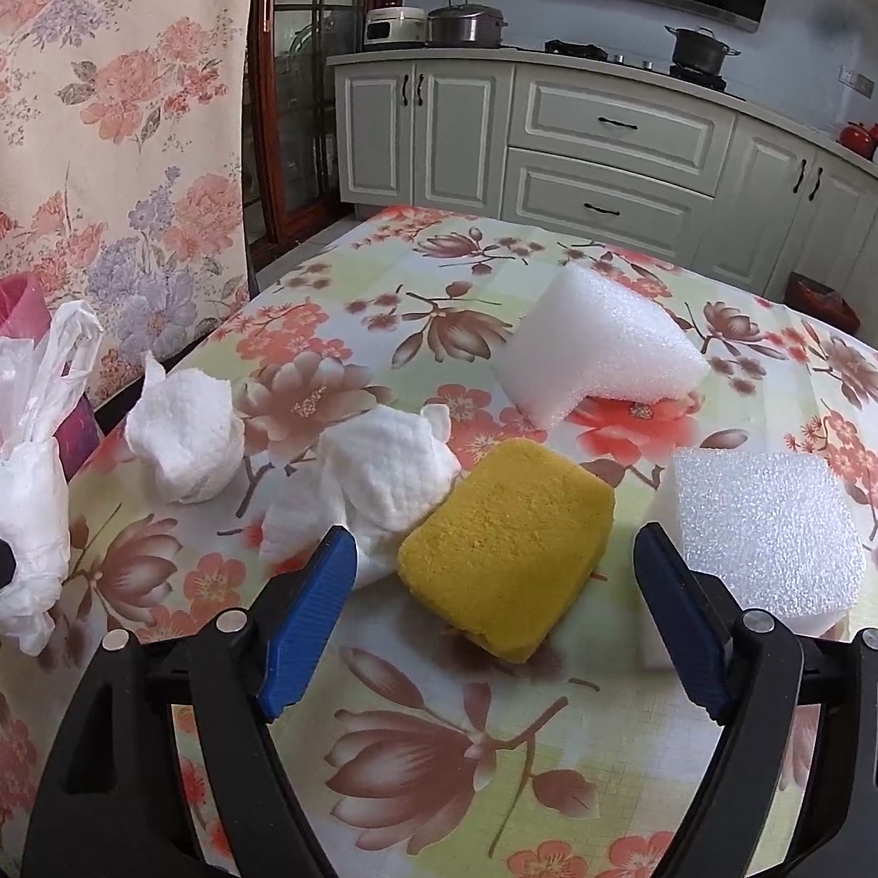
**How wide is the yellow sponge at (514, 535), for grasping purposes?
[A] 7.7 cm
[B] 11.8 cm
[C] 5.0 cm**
C

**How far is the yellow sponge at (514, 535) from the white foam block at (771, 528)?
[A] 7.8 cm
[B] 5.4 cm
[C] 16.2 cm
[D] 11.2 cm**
A

